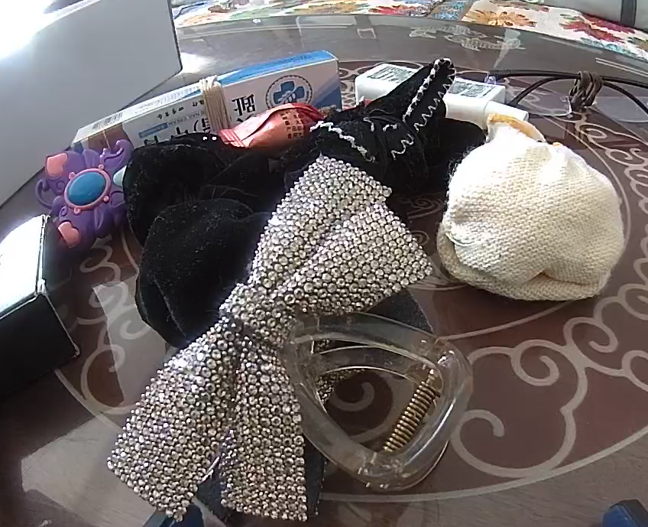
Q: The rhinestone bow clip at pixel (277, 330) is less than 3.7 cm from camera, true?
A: No
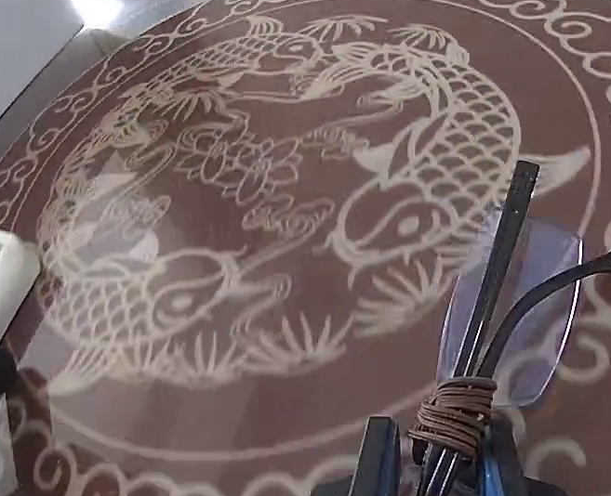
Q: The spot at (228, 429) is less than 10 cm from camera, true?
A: No
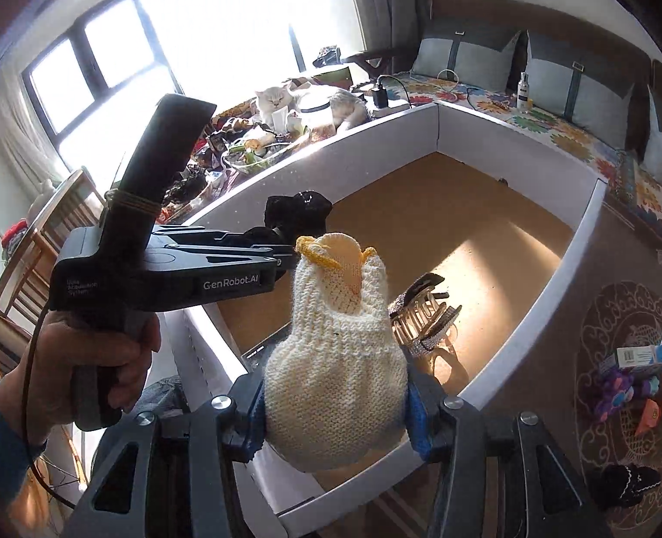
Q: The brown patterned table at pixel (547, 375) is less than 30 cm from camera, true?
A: Yes
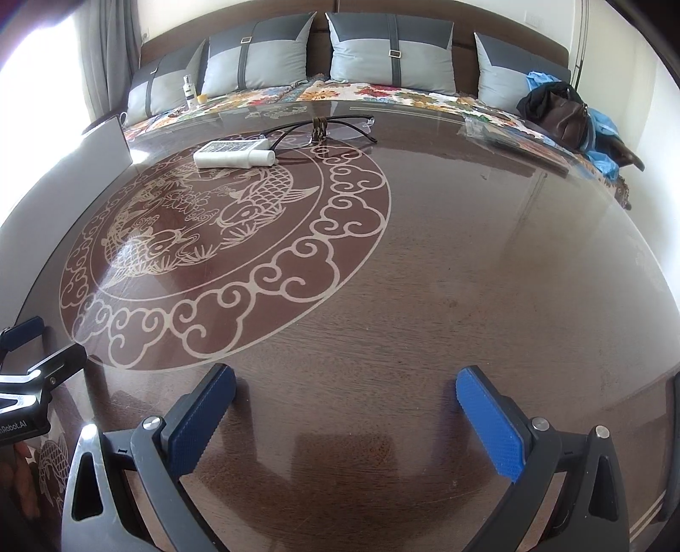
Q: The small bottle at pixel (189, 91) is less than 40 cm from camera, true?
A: No
